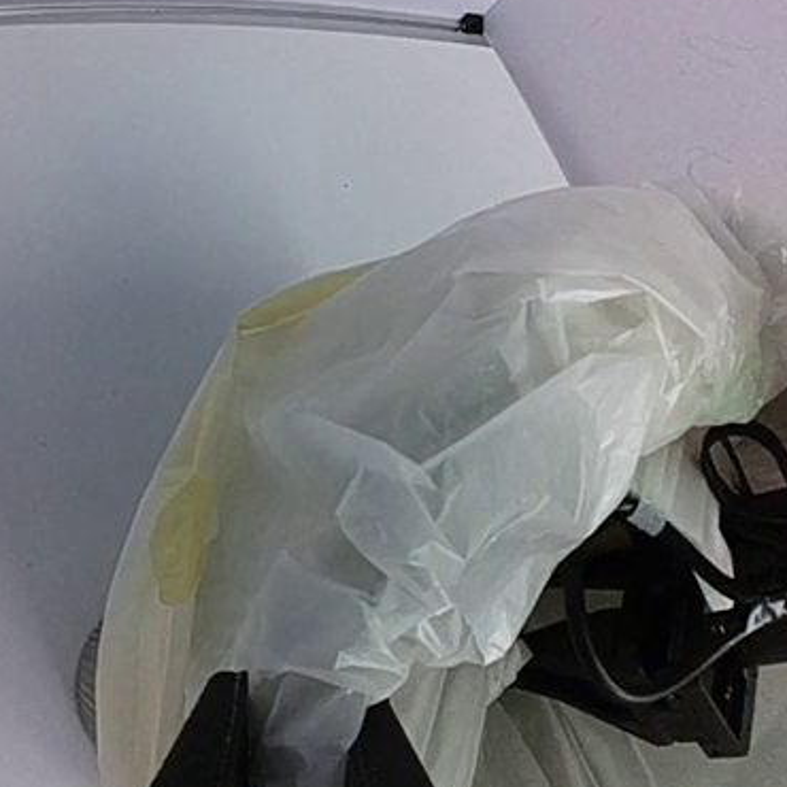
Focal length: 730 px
Can you tell me how I should move the hand, sideways, vertically and forward or back, to get to the trash bag at (x=420, y=426) in millimetres? A rough figure will do. Digits only. Positive means right and down and forward. Answer: 19, -25, 34
